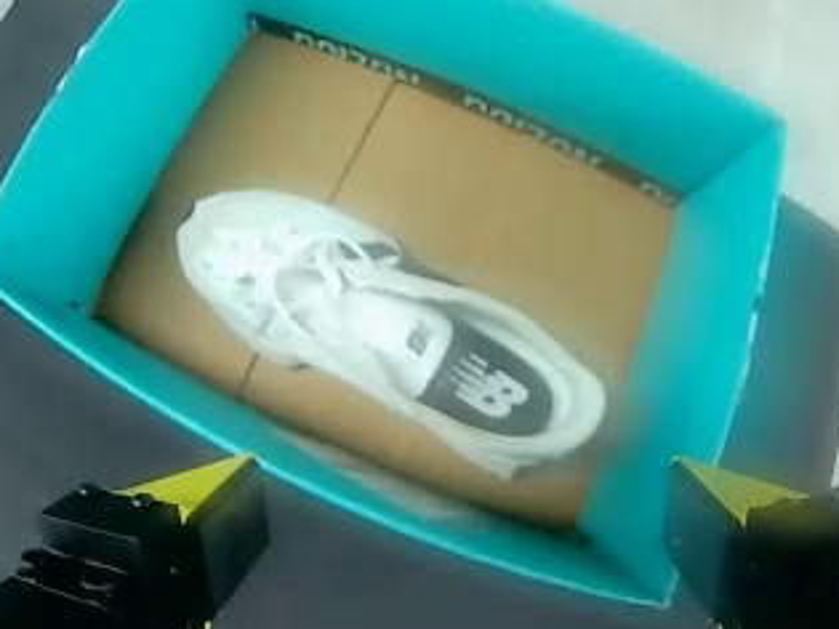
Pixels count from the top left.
1. Which direction, left or right as seen by the camera, moves the white sneaker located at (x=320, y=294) horizontally farther from the teal shoebox?
Left
2. Were the teal shoebox and the white sneaker swapped, would the camera then see the teal shoebox to the right or left of the white sneaker?
Left
